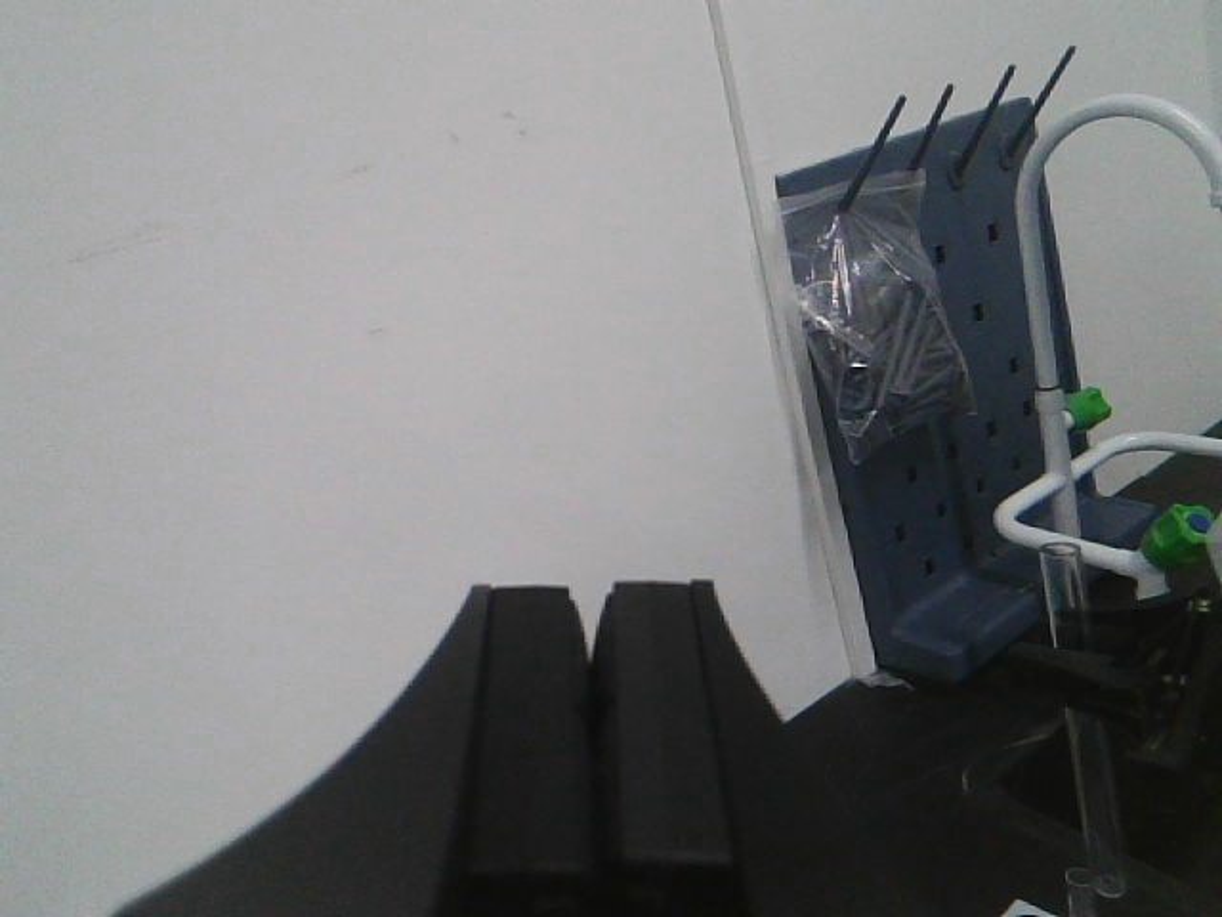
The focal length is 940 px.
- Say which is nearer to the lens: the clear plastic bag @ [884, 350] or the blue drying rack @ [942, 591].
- the clear plastic bag
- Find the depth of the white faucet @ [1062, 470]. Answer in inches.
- roughly 38.0 inches
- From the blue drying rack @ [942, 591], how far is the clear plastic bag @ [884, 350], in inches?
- roughly 12.9 inches
